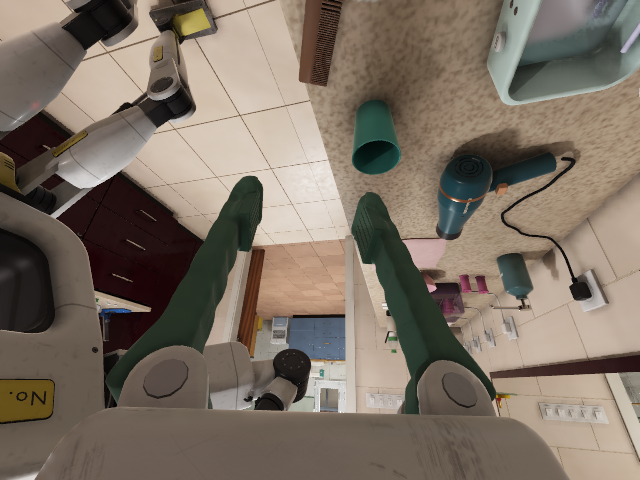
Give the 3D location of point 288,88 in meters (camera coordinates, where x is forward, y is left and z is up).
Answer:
(1.235, 0.146, 0.703)

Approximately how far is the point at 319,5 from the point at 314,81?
85 mm

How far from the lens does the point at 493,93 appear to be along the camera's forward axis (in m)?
0.377

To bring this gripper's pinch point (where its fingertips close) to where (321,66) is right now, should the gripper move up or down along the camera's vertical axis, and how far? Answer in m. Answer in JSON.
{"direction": "up", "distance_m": 0.208}

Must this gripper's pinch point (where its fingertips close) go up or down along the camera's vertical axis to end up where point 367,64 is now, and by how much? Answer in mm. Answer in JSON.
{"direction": "up", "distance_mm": 210}

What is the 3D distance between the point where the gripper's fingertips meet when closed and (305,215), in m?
2.026

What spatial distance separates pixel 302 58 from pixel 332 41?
0.140 ft

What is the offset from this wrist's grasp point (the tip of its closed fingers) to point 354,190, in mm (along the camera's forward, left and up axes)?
(407, -82, 88)

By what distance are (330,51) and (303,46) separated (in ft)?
0.112

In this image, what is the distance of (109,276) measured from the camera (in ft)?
5.294

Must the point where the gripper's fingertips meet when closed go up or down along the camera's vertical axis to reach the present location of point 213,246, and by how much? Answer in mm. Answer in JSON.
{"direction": "down", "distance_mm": 23}

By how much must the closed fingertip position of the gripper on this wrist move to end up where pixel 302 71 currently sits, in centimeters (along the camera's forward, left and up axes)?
(18.2, 1.7, 20.5)

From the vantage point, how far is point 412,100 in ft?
1.285

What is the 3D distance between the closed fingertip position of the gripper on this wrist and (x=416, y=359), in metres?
0.110

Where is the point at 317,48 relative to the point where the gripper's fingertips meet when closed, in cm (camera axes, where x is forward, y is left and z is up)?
(15.9, -0.4, 22.0)

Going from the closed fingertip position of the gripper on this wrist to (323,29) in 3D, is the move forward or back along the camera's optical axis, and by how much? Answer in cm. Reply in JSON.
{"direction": "forward", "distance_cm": 14.0}

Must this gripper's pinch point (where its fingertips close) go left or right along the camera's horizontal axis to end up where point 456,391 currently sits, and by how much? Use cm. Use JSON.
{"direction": "right", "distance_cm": 4.4}

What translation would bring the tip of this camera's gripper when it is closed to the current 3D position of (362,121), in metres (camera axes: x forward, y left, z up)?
(0.202, -0.067, 0.147)

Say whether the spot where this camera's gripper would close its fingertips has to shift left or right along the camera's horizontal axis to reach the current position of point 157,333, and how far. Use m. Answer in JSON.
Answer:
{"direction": "left", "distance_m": 0.039}

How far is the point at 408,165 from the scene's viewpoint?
0.509 m
